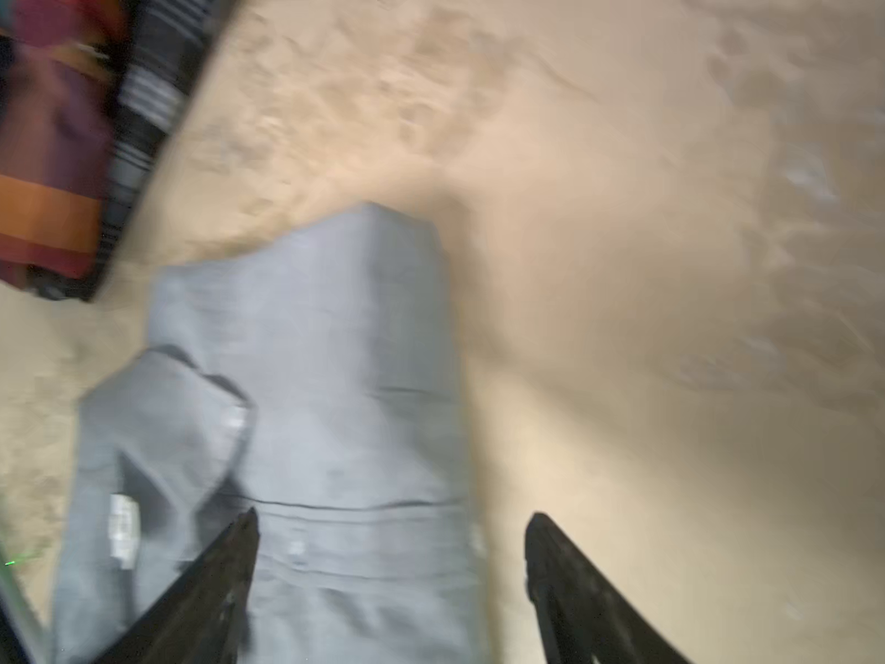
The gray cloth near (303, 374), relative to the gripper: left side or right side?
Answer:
Left.
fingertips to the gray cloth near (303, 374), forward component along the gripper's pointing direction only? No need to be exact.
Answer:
8 cm.
